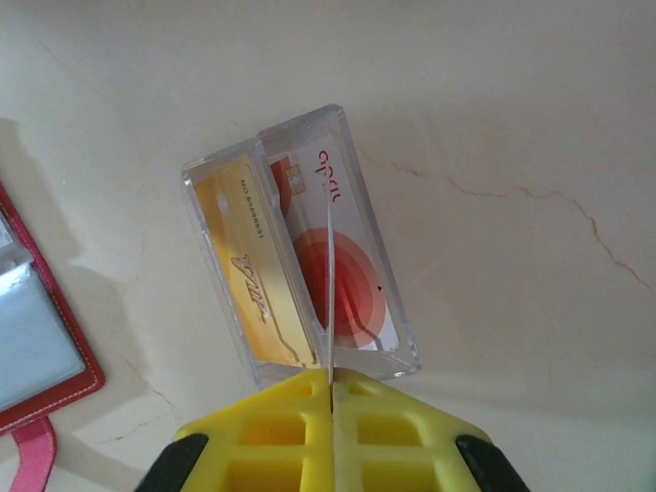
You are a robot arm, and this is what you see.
The distance from the camera to pixel [530, 325] is 21 centimetres.
The camera is separated from pixel [212, 117] by 20 centimetres.
The camera sees pixel [612, 377] at a depth of 21 centimetres.
A straight line from pixel [151, 439] to pixel [155, 234] would be 11 centimetres long.
The camera is separated from pixel [165, 203] by 20 centimetres.
The distance between the lens and pixel [151, 439] is 22 centimetres.
